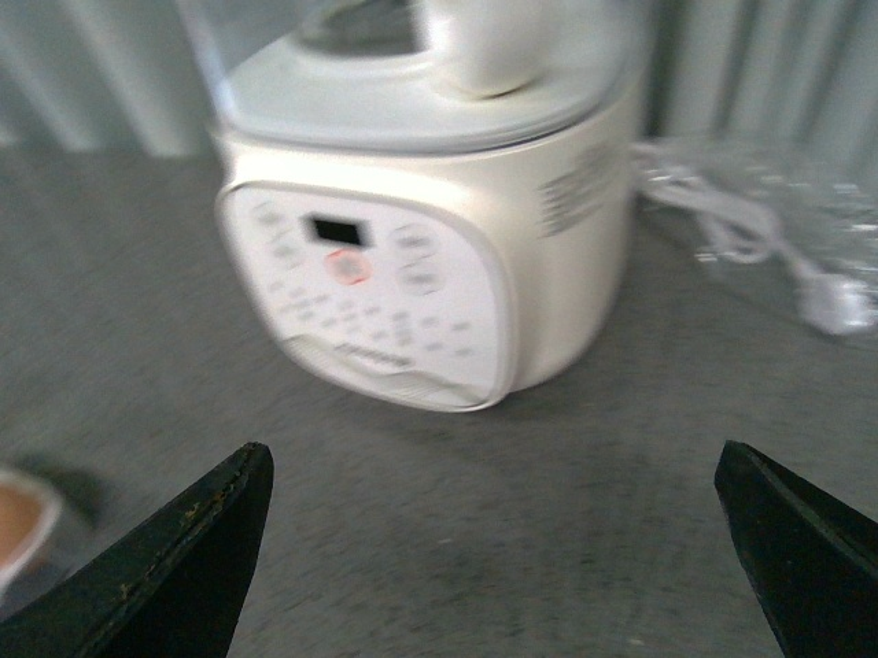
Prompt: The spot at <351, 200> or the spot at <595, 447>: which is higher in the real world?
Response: spot at <351, 200>

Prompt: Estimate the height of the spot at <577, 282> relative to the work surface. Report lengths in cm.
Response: 9.2

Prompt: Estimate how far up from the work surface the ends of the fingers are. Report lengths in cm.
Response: 17.2

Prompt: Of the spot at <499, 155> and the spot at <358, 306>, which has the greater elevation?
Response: spot at <499, 155>

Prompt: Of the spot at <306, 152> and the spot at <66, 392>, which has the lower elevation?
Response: spot at <66, 392>

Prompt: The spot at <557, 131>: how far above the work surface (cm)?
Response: 16.6

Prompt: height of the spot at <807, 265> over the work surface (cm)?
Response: 1.9

